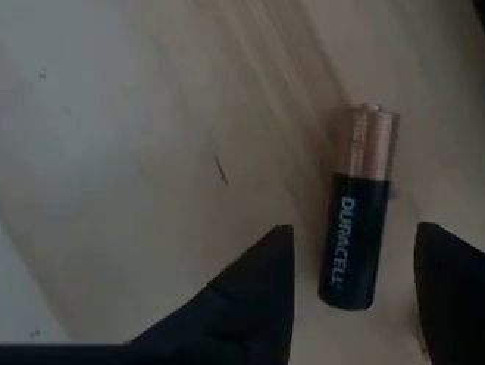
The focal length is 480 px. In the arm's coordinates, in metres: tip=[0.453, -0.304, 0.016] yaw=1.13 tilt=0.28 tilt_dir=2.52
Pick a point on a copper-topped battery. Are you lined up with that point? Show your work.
Copper-topped battery: at (363, 161)
Spot straight below the gripper: (339, 235)
Error right in the picture ~ 0.005 m
Error up in the picture ~ 0.018 m
Picture right, in the arm's axes = (cos(yaw), sin(yaw)) = (cos(1.13), sin(1.13)) = (0.427, 0.904)
Picture up, in the arm's axes = (-sin(yaw), cos(yaw)) = (-0.904, 0.427)
Move = error right * picture right + error up * picture up = 0.005 * (0.427, 0.904) + 0.018 * (-0.904, 0.427) = (-0.014, 0.012) m
Goal = tip + move = (0.453, -0.304) + (-0.014, 0.012) = (0.439, -0.292) m
Distance to move = sqrt((-0.014)**2 + 0.012**2) = 0.018 m
Lined up (within 0.02 m)? 0.018 < 0.02, so yes
